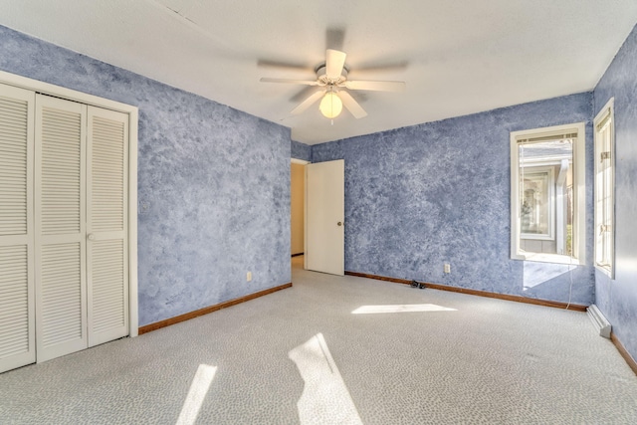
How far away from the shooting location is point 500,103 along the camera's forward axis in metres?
3.37

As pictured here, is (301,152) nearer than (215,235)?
No

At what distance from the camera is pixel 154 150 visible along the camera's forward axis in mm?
2711

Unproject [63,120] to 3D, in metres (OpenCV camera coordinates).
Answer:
(-2.00, -0.72, 2.19)

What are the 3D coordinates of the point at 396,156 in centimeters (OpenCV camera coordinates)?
(124, -89, 445)

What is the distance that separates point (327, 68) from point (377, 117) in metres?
1.99

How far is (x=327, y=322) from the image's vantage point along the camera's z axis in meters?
2.86

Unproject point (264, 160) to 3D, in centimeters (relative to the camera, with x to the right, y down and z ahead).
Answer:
(-74, -71, 383)

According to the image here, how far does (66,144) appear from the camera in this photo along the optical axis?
2201 mm

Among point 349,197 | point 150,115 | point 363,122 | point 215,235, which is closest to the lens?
point 150,115

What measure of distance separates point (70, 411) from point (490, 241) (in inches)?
168

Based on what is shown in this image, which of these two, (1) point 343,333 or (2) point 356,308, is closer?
(1) point 343,333

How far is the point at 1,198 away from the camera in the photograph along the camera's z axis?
1930 millimetres

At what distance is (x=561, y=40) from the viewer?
2.08 meters

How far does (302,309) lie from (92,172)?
2.42 m

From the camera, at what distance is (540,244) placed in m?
3.87

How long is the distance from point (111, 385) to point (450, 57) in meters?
3.45

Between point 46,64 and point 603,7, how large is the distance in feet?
12.6

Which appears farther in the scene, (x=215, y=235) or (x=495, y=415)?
(x=215, y=235)

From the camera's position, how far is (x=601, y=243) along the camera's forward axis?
2867mm

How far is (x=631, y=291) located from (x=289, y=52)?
311 centimetres

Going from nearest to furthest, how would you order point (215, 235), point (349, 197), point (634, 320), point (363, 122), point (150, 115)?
point (634, 320), point (150, 115), point (215, 235), point (363, 122), point (349, 197)

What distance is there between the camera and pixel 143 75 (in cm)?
261
